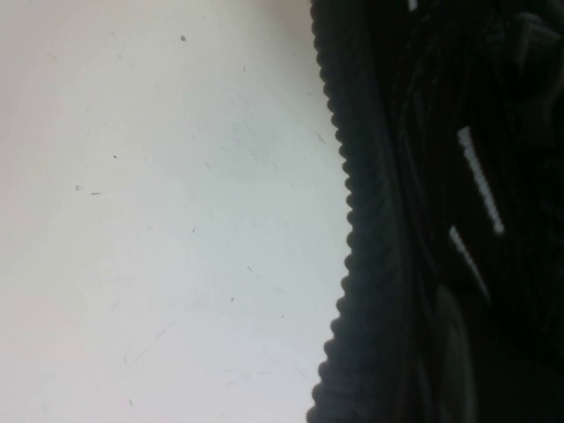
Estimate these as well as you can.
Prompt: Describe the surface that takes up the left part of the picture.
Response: It is a plain, whitish surface with small dark specks and faint scuff marks.

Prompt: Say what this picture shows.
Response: A close-up of a pale, scuffed surface, with a dark, ribbed-edged object with light stripes filling the right side.

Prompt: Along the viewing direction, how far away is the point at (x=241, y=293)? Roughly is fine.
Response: 36 cm

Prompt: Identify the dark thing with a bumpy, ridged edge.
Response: Probably part of the gripper, black and ribbed

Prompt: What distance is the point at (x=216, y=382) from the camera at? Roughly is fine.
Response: 35 cm

